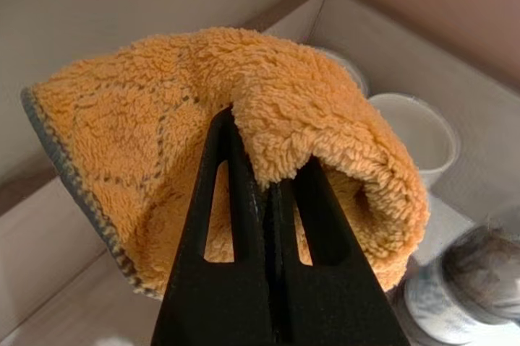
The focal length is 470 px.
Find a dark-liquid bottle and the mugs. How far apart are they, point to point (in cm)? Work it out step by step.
Dark-liquid bottle: pixel (492, 271), depth ~ 30.0 cm
Mugs: pixel (416, 135), depth ~ 41.8 cm
Gap across the image ~ 8.9 cm
Depth gap = 41.8 - 30.0 = 11.8 cm
Total distance = sqrt(gap across the image**2 + depth gap**2) = sqrt(8.9**2 + 11.8**2) = 14.8 cm
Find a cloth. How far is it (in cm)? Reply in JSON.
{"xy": [152, 135], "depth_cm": 12.8}
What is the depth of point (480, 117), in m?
0.41
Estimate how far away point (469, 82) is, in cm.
40.3
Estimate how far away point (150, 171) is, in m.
0.12
